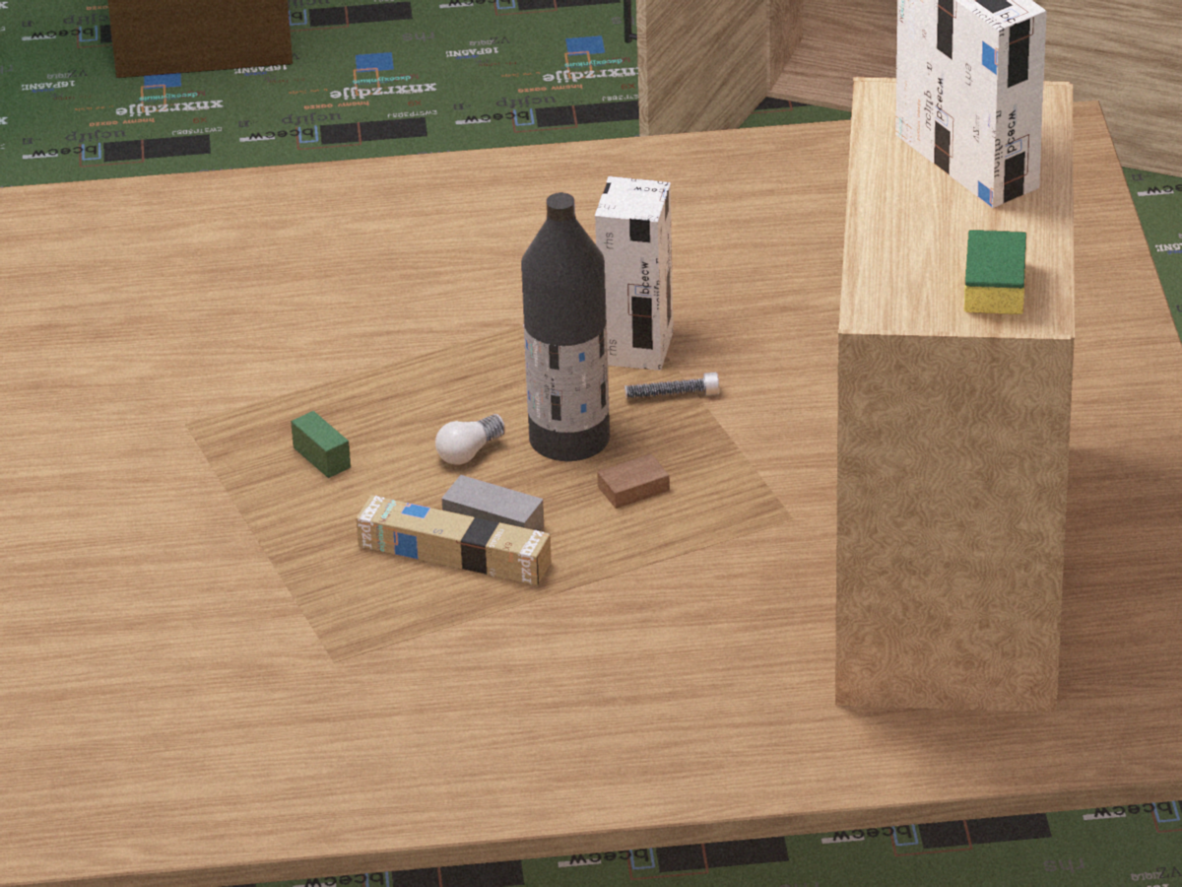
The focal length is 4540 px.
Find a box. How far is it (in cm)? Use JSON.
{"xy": [454, 540], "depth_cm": 470.7}
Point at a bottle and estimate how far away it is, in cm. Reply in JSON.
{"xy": [565, 337], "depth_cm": 476.2}
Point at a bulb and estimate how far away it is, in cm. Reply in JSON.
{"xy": [467, 438], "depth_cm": 483.9}
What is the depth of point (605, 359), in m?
4.82
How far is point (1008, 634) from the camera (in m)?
4.47
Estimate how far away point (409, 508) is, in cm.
474.8
